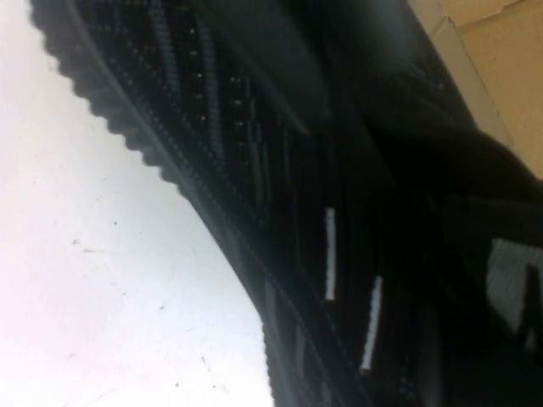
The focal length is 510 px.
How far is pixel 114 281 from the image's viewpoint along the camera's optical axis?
376 millimetres

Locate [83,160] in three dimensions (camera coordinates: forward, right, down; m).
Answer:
(0.390, -0.137, -0.037)

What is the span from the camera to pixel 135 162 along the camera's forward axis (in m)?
0.391

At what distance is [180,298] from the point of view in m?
0.375

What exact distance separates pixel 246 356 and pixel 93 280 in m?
0.125

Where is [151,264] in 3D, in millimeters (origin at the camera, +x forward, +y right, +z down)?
(379, -84, 41)

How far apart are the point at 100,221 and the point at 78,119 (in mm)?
82

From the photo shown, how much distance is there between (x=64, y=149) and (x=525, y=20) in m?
0.377

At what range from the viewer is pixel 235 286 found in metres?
0.377

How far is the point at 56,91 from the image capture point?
398 millimetres

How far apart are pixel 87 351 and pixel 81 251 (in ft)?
0.236

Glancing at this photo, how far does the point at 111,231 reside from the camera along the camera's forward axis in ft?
1.252

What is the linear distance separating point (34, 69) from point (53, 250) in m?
0.143

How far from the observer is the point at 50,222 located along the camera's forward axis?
0.381m

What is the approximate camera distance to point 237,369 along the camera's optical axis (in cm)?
36.8

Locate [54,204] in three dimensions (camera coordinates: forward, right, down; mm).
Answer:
(384, -156, -3)

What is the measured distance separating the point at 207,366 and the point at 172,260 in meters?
0.081

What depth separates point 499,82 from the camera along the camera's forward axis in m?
0.404
